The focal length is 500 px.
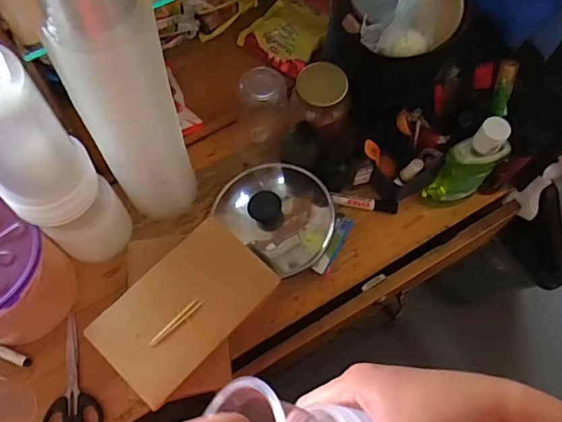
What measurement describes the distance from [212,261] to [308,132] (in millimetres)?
218

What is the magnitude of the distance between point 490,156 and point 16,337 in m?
0.61

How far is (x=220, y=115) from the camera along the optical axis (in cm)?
73.6

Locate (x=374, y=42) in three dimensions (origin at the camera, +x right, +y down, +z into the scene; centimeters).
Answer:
(10.6, -19.1, 56.8)

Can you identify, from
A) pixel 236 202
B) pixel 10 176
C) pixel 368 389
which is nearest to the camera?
pixel 368 389

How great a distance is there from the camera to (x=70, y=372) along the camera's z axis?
597 mm

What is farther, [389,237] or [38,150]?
[389,237]

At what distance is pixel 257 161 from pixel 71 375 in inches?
14.69

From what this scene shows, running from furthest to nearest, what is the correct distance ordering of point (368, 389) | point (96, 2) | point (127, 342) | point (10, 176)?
point (127, 342) > point (10, 176) > point (96, 2) > point (368, 389)

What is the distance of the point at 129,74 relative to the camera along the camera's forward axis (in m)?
0.43

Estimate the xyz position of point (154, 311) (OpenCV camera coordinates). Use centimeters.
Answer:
(-13.3, 10.6, 52.2)

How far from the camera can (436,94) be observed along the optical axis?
2.063 feet

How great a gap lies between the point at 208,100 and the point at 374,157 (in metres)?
0.27

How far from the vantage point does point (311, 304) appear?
0.64 m

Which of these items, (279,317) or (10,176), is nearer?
(10,176)

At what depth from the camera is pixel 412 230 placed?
0.68 meters

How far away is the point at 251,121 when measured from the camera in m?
0.67

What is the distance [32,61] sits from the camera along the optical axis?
0.47 meters

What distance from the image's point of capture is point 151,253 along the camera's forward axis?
2.028 feet

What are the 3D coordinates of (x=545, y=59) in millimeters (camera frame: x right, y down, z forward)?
(297, -170, 562)

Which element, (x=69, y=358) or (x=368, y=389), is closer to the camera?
(x=368, y=389)

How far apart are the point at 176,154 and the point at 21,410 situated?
350 millimetres

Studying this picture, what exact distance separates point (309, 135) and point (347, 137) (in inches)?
1.94
